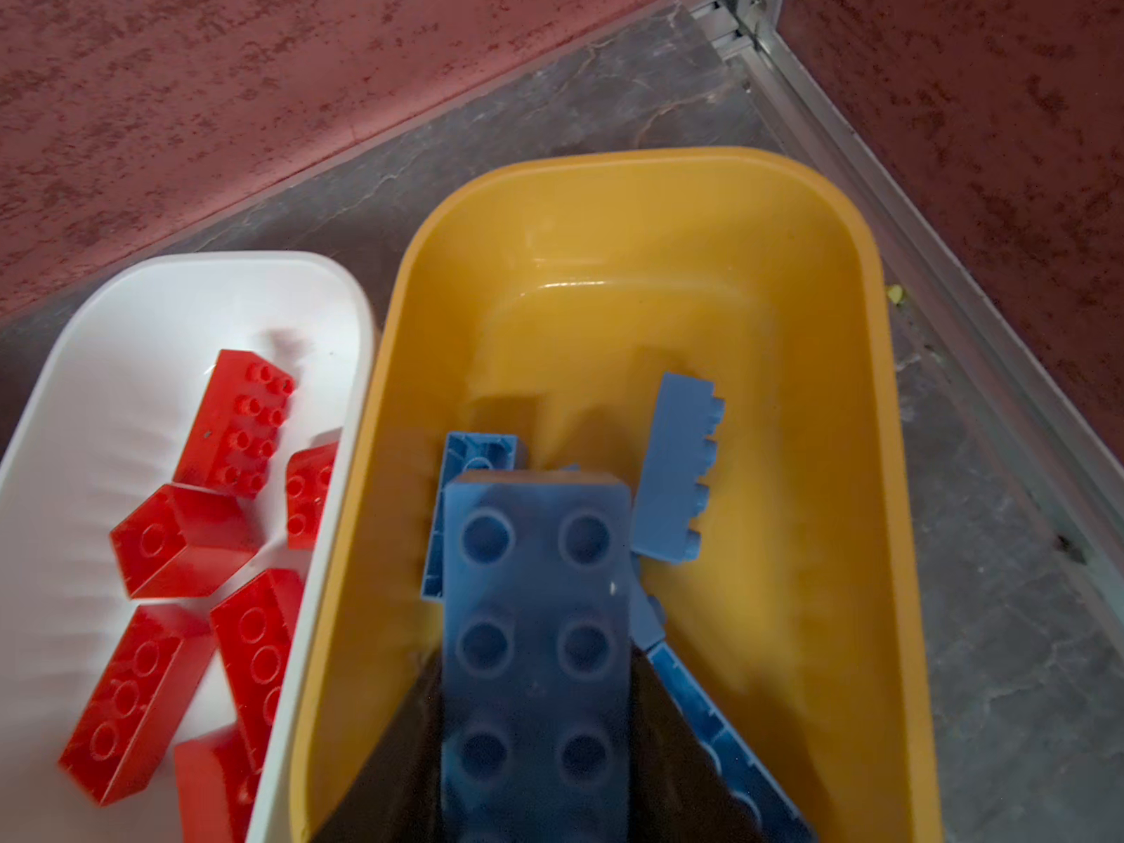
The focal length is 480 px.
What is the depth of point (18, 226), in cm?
31.2
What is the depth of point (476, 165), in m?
0.28
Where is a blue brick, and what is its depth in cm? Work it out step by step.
Pixel: (688, 414)
Edge pixels: (661, 559), (693, 378)
Span in the image = √((693 − 661)² + (559 − 378)²) = 184 px
Actual span ≈ 6.3 cm
Distance from the camera = focal length × actual span / span in the image = 480 × 6.3 / 184 = 16.4 cm
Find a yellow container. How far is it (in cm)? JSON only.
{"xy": [594, 273], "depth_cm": 22.7}
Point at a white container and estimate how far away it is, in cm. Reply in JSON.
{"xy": [32, 612], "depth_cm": 20.6}
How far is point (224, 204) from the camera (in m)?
0.34
